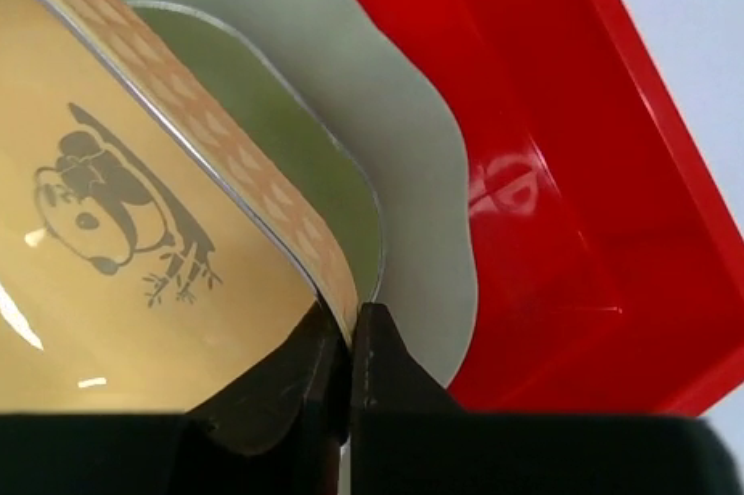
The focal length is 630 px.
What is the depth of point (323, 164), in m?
0.230
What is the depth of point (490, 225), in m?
0.300
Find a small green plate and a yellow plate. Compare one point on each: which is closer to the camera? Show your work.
Small green plate: pixel (307, 116), depth ≈ 22.8 cm
Yellow plate: pixel (57, 222), depth ≈ 15.1 cm
Depths: 15.1 < 22.8
Closer to the camera: yellow plate
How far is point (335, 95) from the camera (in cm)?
23.3
